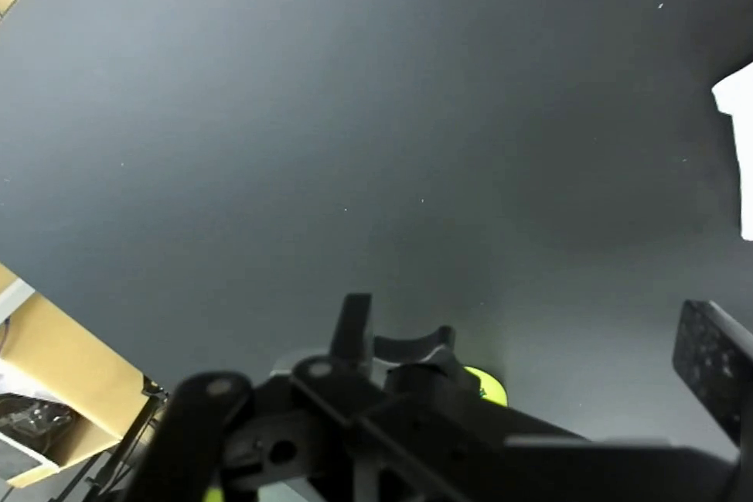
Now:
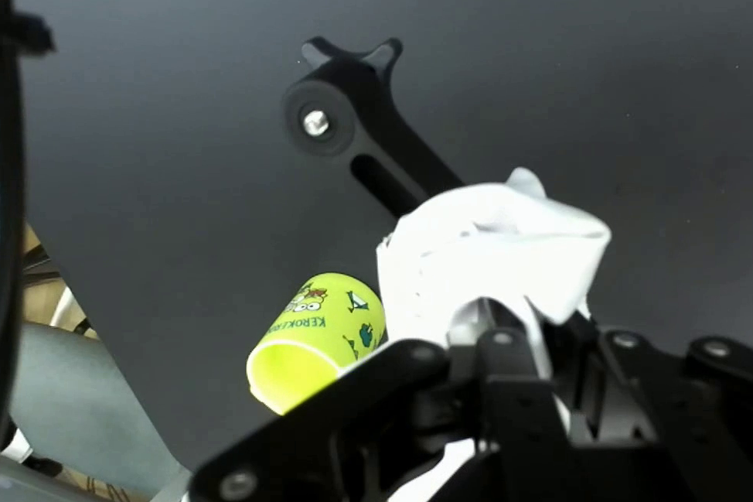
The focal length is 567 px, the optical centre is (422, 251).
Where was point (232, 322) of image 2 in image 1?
hidden
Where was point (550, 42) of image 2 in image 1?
[580, 121]
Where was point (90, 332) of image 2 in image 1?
hidden
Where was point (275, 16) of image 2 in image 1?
[311, 178]
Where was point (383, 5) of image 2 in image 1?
[404, 139]
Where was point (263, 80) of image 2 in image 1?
[320, 232]
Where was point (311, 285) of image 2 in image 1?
hidden
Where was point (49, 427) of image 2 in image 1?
out of view
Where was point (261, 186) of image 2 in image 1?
hidden
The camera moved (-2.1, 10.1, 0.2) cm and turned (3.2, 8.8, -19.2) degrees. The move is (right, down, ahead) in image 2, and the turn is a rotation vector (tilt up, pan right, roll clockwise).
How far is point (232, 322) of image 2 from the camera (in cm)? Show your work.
Same point in image 1: hidden, so can't triangulate
Estimated depth ≈ 56.9 cm
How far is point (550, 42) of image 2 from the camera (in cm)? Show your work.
Same point in image 1: (580, 121)
Lens distortion: small
Corrected for the turn = (580, 121) rotated by (-3.2, -8.8, 19.2) degrees = (517, 200)
Parallax in y = 200 − 42 = 158 px
Pixels from centre = 200 − 251 = -51 px
Depth = (focal length × move down − pixels from centre × move ahead) ÷ parallax = (567 × 10.1 − (-51) × 0.2) ÷ 158 = (5726.7 − (-10.2)) ÷ 158 = 5736.9 ÷ 158 = 36.3 cm
